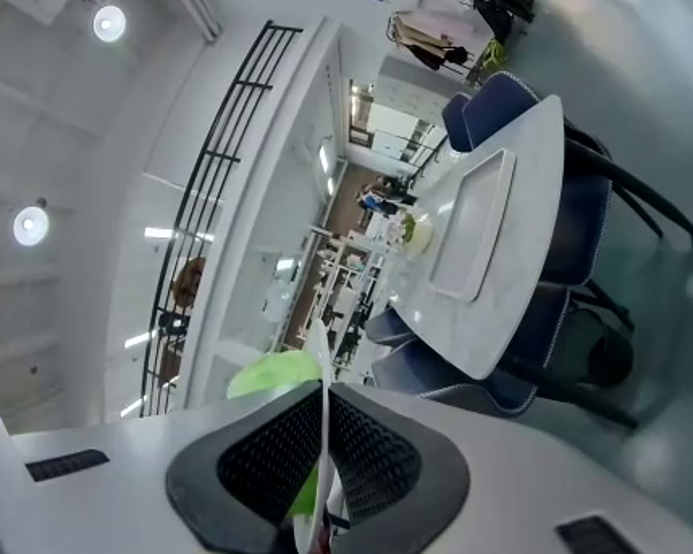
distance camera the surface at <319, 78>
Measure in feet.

10.4

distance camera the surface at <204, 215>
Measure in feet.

10.7

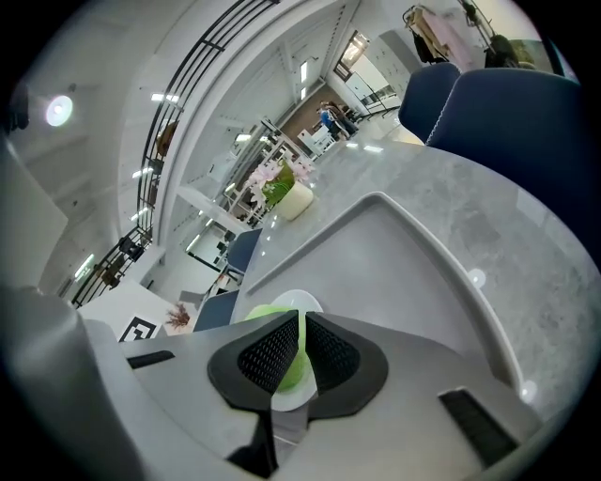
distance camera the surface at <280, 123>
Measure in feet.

16.5

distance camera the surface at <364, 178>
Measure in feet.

0.9

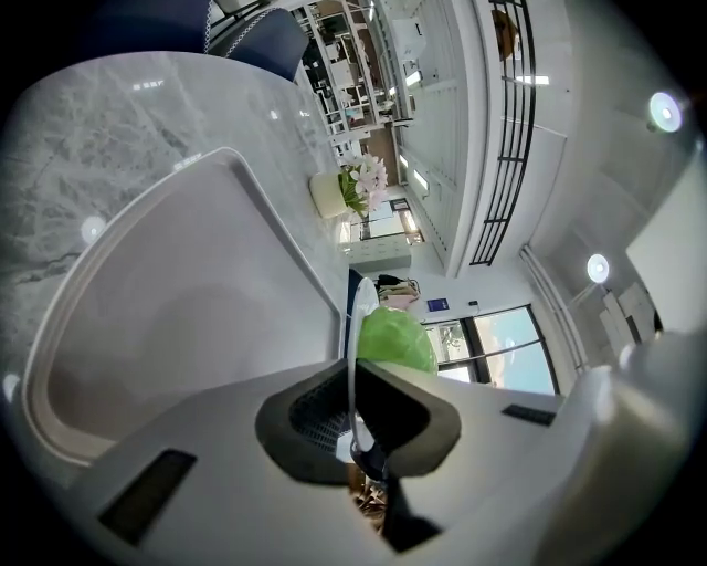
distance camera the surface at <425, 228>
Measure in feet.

16.2

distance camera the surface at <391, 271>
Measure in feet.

14.1

